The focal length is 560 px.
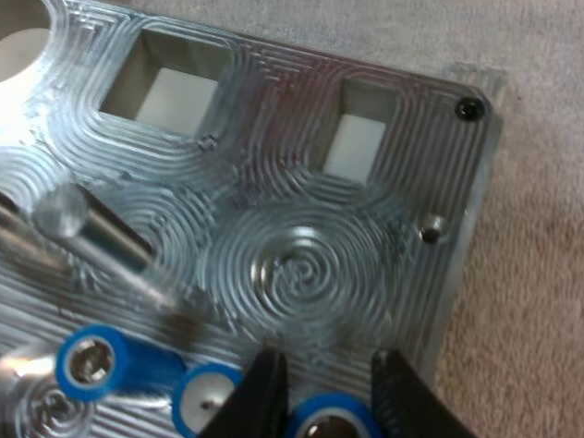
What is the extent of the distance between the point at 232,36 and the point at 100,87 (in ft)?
0.180

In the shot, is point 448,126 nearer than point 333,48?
Yes

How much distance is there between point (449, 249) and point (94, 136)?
13.5 centimetres

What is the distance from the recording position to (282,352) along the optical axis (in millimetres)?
176

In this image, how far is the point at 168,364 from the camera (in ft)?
0.535

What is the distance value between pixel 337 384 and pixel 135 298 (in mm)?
72

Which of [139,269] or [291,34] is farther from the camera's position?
[291,34]

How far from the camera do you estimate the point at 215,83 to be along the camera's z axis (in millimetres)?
239

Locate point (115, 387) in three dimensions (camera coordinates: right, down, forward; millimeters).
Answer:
(-41, 39, 132)

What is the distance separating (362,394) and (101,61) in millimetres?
160

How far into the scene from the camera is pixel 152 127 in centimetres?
21.3

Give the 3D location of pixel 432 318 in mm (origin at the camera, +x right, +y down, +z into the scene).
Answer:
(44, 31, 176)

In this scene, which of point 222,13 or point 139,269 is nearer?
point 139,269

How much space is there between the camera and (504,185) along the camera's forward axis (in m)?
0.250

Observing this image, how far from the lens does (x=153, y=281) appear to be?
18.9 centimetres

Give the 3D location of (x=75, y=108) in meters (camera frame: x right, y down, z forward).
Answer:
(-0.083, -0.042, 0.218)

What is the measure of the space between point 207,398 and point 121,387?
0.073 feet

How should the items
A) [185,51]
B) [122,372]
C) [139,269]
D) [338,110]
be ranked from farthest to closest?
[185,51] > [338,110] > [139,269] > [122,372]

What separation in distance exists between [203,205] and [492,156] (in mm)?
102

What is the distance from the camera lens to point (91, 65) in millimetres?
225

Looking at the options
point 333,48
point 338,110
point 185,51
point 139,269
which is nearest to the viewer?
point 139,269

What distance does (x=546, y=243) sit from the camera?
23.9cm

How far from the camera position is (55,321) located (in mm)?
188
